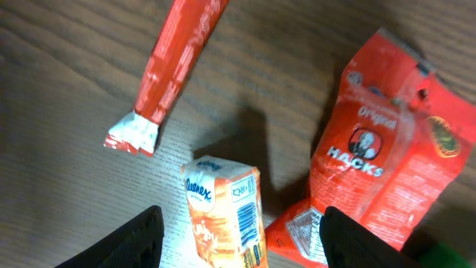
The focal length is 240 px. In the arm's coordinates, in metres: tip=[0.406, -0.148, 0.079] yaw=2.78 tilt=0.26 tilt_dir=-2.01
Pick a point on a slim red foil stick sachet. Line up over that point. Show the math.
Slim red foil stick sachet: at (175, 68)
Going straight down, the gripper lands at: (236, 183)
Error right in the picture ~ -0.040 m
Error up in the picture ~ 0.062 m
Picture right, in the arm's axes = (cos(yaw), sin(yaw)) = (cos(2.78), sin(2.78)) = (-0.935, 0.354)
Picture up, in the arm's axes = (-sin(yaw), cos(yaw)) = (-0.354, -0.935)
Move = error right * picture right + error up * picture up = -0.040 * (-0.935, 0.354) + 0.062 * (-0.354, -0.935) = (0.015, -0.072) m
New position = tip + move = (0.406, -0.148) + (0.015, -0.072) = (0.421, -0.220) m
Distance to move = sqrt(0.015**2 + (-0.072)**2) = 0.074 m
Lined up before the move (within 0.02 m)? 0.074 >= 0.02, so no
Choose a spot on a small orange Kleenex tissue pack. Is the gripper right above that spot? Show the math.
Small orange Kleenex tissue pack: at (227, 217)
Going straight down, the gripper lands at: (236, 183)
Error right in the picture ~ -0.006 m
Error up in the picture ~ -0.019 m
Picture right, in the arm's axes = (cos(yaw), sin(yaw)) = (cos(2.78), sin(2.78)) = (-0.935, 0.354)
Picture up, in the arm's axes = (-sin(yaw), cos(yaw)) = (-0.354, -0.935)
Move = error right * picture right + error up * picture up = -0.006 * (-0.935, 0.354) + (-0.019) * (-0.354, -0.935) = (0.012, 0.016) m
New position = tip + move = (0.406, -0.148) + (0.012, 0.016) = (0.418, -0.132) m
Distance to move = sqrt(0.012**2 + 0.016**2) = 0.02000 m
Lined up (within 0.02 m)? 0.02000 >= 0.02, so no
